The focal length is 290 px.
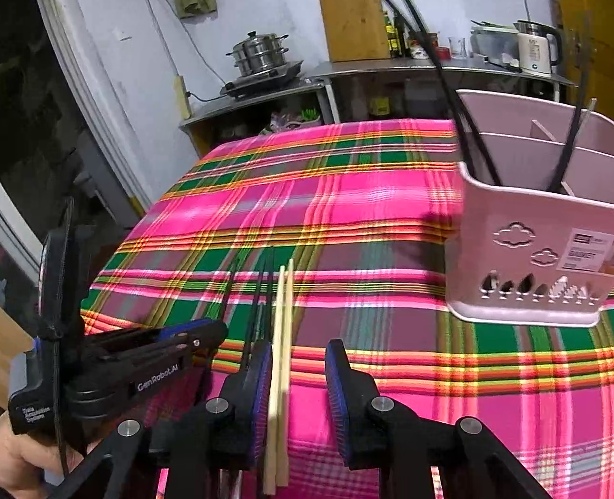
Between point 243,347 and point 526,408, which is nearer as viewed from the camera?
point 526,408

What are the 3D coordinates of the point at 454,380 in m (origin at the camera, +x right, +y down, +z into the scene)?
(0.098, 0.083, 0.161)

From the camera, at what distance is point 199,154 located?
4.742ft

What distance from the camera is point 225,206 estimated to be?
0.407 metres

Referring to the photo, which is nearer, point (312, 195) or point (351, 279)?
point (351, 279)

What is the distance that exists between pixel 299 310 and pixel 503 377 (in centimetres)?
16.8

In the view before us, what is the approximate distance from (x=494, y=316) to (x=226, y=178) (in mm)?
447

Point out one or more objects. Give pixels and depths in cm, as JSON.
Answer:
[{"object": "plaid cloth", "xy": [393, 224], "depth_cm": 28.7}, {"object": "pink holder", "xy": [540, 247], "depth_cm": 13.4}]

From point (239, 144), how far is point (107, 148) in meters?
0.955

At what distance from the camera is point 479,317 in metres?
0.187

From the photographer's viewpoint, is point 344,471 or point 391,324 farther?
point 391,324

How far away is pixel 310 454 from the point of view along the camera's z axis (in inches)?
5.89

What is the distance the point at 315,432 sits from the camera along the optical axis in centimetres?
16.0

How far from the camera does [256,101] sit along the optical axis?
1.153 m

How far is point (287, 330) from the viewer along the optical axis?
0.734 ft

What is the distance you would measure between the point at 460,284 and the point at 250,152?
487 mm

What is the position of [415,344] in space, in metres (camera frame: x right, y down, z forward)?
(0.077, 0.065, 0.189)

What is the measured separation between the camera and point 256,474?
0.144m
